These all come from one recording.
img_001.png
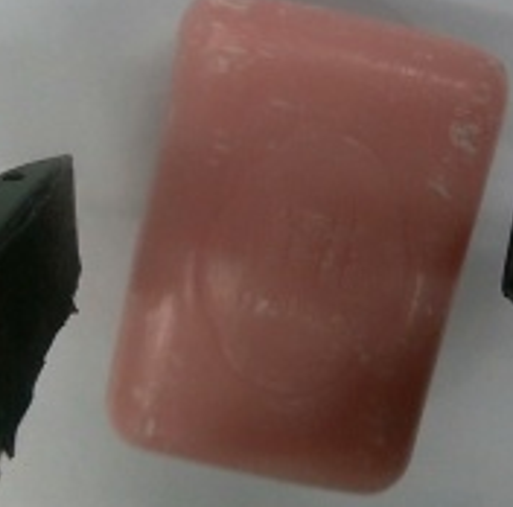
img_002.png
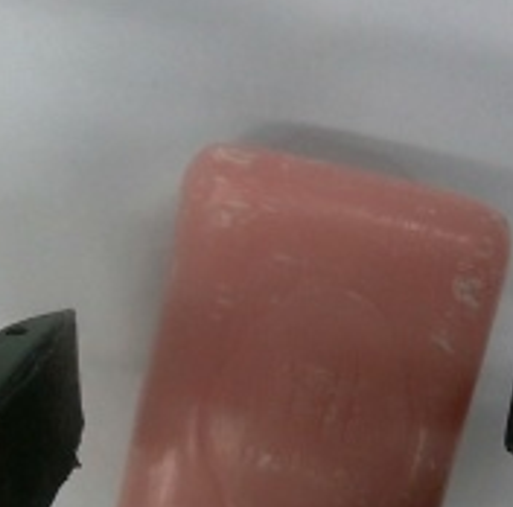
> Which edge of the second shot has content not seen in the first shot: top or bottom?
top
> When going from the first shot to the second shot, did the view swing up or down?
up
